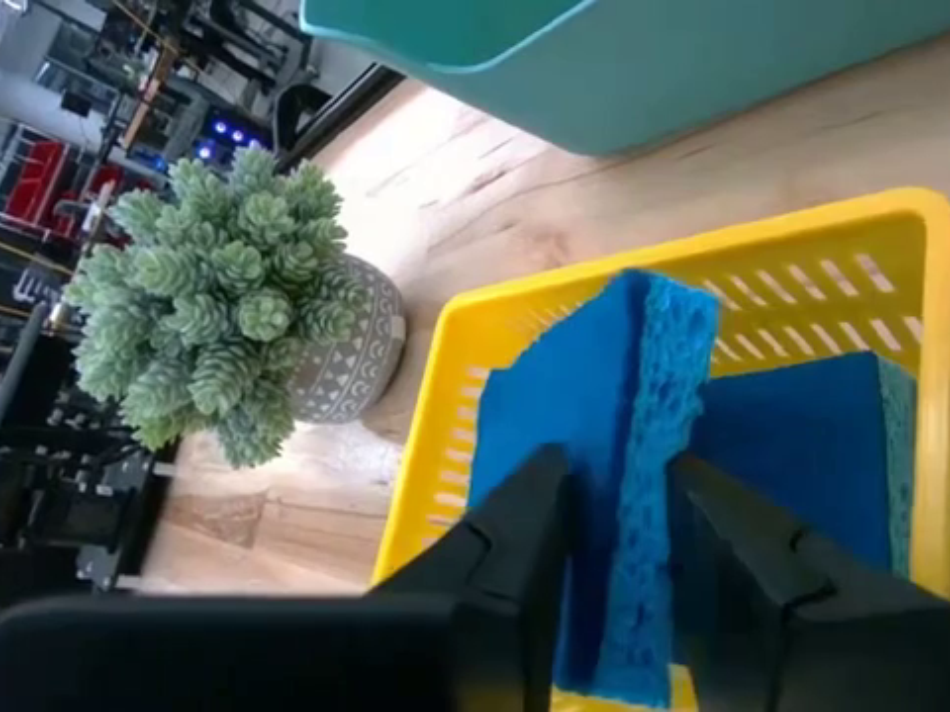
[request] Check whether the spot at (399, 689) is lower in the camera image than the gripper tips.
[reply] Yes.
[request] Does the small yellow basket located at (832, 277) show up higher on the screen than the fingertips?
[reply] Yes.
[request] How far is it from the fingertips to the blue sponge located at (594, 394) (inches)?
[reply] It measures 0.6 in.
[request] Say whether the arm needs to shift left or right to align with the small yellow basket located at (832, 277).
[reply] Should be right.
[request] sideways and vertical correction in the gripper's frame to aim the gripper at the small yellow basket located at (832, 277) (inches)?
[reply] Move the gripper 1.8 in right and 1.0 in up.
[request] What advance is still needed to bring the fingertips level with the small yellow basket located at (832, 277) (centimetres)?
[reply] About 3.3 cm, forward only.
